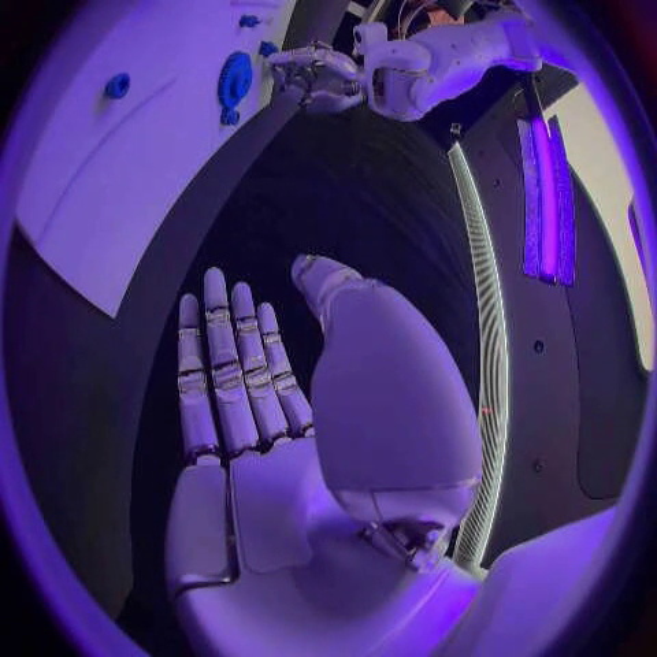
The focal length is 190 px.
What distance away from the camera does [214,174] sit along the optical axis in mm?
218

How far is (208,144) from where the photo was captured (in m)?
0.166

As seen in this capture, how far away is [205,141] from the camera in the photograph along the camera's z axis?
15.8 centimetres

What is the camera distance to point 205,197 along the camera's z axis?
0.227 metres

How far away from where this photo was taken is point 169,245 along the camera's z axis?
0.182 metres

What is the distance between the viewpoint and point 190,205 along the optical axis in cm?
19.6

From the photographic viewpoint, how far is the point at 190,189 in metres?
0.178
